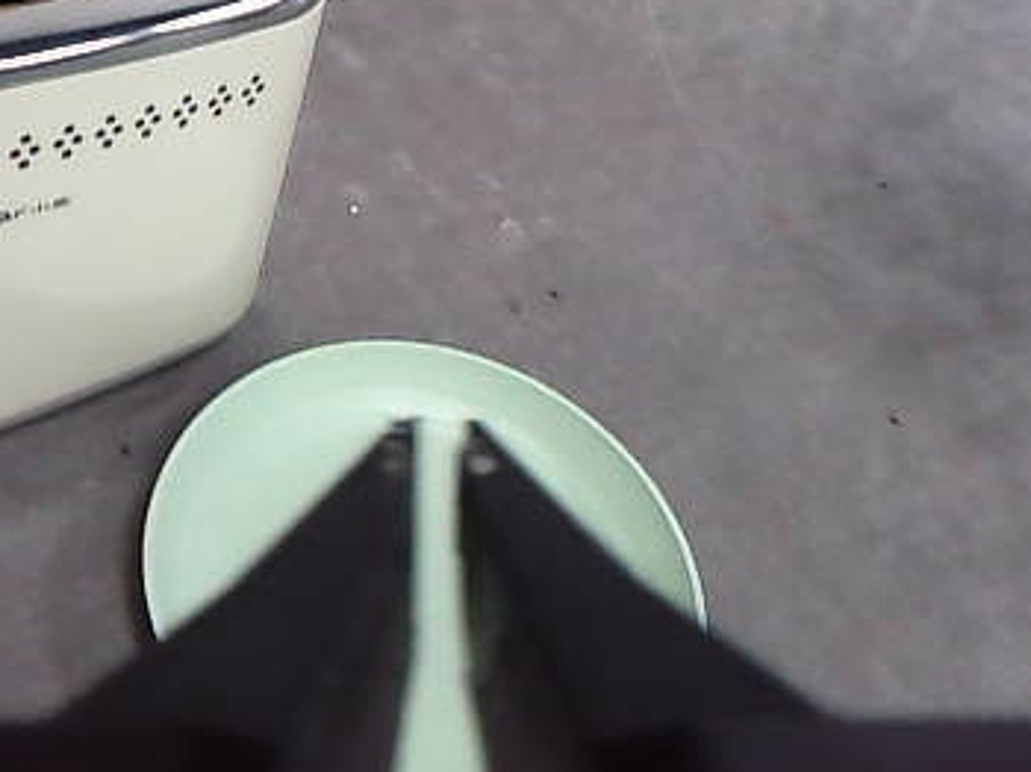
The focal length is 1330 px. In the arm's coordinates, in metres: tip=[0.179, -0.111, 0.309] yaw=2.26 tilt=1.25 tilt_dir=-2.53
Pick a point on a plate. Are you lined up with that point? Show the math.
Plate: pixel (254, 490)
Going straight down, the gripper lands: below the picture
Gap right in the picture ≈ 0.002 m
Gap up in the picture ≈ 0.229 m
Picture right, in the arm's axes = (cos(yaw), sin(yaw)) = (cos(2.26), sin(2.26)) = (-0.636, 0.772)
Picture up, in the arm's axes = (-sin(yaw), cos(yaw)) = (-0.772, -0.636)
Move = gap right × picture right + gap up × picture up = 0.002 × (-0.636, 0.772) + 0.229 × (-0.772, -0.636) = (-0.178, -0.144) m
Goal = tip + move = (0.179, -0.111) + (-0.178, -0.144) = (0.001, -0.255) m
Distance to move = √((-0.178)² + (-0.144)²) = 0.229 m
Lined up (within 0.02 m)? 0.229 ≥ 0.02, so no
